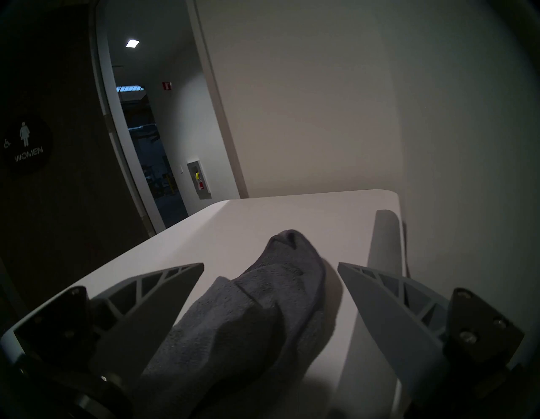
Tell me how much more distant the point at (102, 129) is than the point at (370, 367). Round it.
Roughly 91 centimetres.
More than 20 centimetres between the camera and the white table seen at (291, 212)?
Yes.
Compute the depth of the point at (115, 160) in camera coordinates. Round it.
Roughly 108 centimetres.
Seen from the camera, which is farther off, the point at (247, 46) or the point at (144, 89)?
The point at (144, 89).
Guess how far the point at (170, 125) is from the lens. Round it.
Roughly 297 centimetres.
